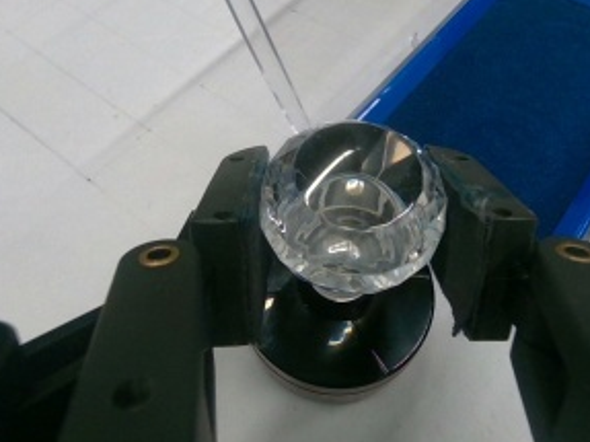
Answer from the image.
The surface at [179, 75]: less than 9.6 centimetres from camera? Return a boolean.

False

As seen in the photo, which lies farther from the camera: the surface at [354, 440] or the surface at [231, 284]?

The surface at [354, 440]

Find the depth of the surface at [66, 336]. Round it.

7 centimetres

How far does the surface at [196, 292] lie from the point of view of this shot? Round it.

7 centimetres

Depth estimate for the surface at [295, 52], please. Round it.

20 centimetres

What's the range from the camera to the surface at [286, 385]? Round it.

13 centimetres

